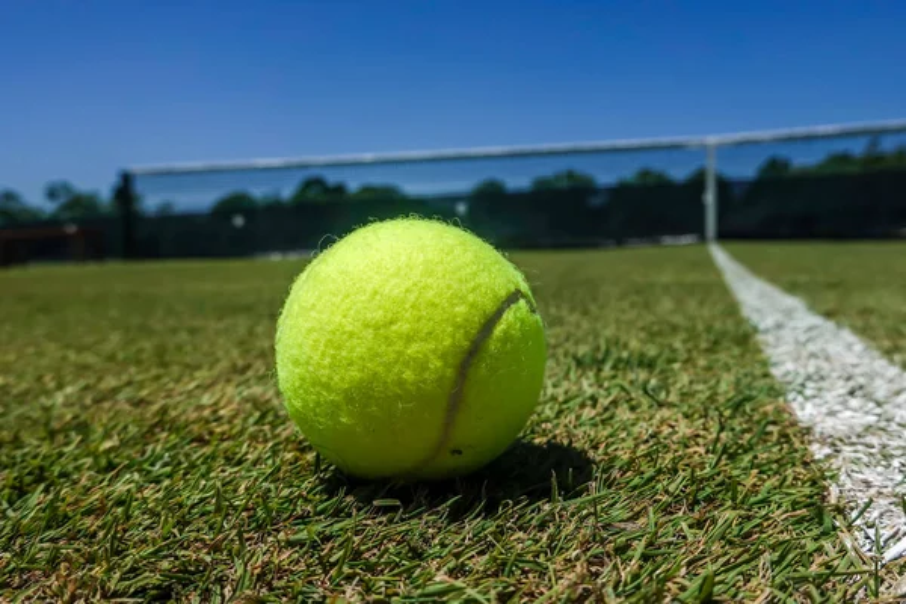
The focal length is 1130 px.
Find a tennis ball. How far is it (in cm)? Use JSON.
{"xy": [411, 352], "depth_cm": 27.7}
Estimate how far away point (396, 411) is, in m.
0.277
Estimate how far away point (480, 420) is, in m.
0.280
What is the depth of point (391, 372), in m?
0.276
